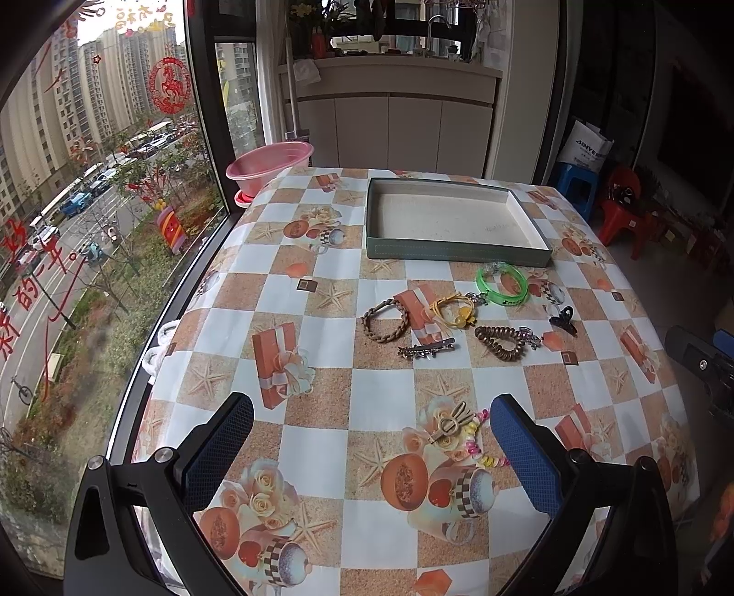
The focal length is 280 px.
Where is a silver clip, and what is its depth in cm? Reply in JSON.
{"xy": [425, 349], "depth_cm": 29.2}
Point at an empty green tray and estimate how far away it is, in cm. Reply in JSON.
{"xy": [459, 252], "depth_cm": 37.8}
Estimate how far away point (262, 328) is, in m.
0.311
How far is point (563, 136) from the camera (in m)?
1.122
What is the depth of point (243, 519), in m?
0.181
